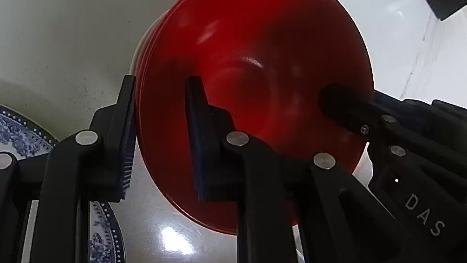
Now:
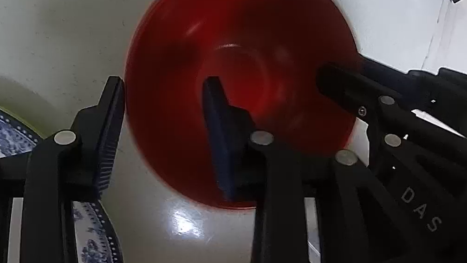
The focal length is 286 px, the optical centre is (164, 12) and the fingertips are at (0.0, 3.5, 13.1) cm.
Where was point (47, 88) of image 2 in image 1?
[59, 98]
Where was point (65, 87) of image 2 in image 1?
[75, 97]
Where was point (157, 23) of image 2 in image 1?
[169, 29]
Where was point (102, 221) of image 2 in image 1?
[107, 215]
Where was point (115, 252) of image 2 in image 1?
[118, 244]
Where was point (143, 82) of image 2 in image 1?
[152, 89]
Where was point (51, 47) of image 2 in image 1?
[62, 61]
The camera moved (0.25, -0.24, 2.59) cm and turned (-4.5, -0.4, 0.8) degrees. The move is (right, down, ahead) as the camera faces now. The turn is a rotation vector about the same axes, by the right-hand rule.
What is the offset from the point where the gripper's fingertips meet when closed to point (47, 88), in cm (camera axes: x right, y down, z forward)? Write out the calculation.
Match in image 1: (59, 98)
Lens distortion: too large to triangulate
Depth ≈ 17.9 cm
Right of the camera ≈ -8.0 cm
Down from the camera ≈ 5.2 cm
From the fingertips = (right, down, depth) - fingertips = (-8.0, 5.2, 17.9) - (0.0, 3.5, 13.1) = (-8.0, 1.7, 4.8) cm
Between the fingers? no
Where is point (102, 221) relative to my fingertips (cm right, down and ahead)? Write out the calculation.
Match in image 1: (107, 215)
Lens distortion: large, but it has little effect on this depth
Without the rotation = (107, 215) rotated by (4.5, 0.4, -0.8) degrees = (114, 183)
Shift in y = 183 - 221 = -38 px
Pixels from centre = 183 - 12 = 171 px
Depth = (focal length * move down - pixels from centre * move ahead) / shift = (286 * (-0.24) - 171 * 2.59) / (-38) = (-68.64 - 442.89) / (-38) = -511.53 / (-38) = 13.5 cm
Right of the camera ≈ -3.7 cm
Down from the camera ≈ 12.6 cm
From the fingertips = (right, down, depth) - fingertips = (-3.7, 12.6, 13.5) - (0.0, 3.5, 13.1) = (-3.7, 9.1, 0.4) cm
Between the fingers? no
